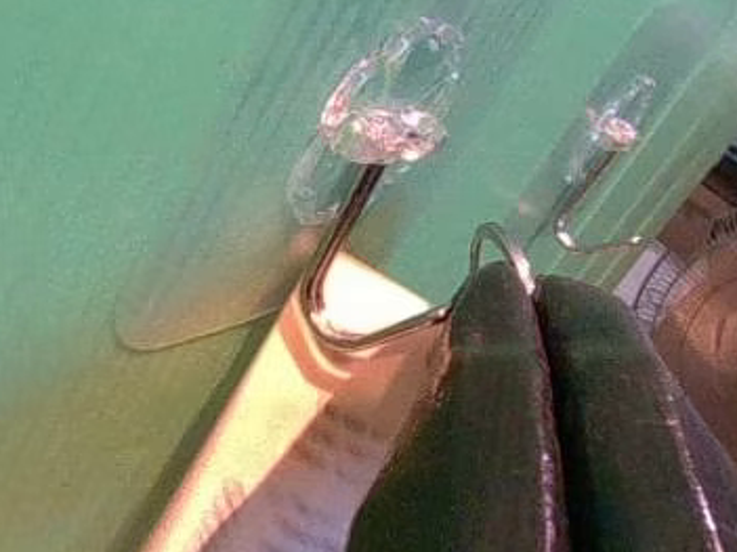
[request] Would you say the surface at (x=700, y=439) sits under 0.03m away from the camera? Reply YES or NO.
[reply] NO
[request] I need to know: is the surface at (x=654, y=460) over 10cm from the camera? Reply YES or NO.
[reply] NO
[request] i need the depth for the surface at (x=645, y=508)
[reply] approx. 6cm
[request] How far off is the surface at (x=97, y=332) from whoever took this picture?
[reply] approx. 10cm
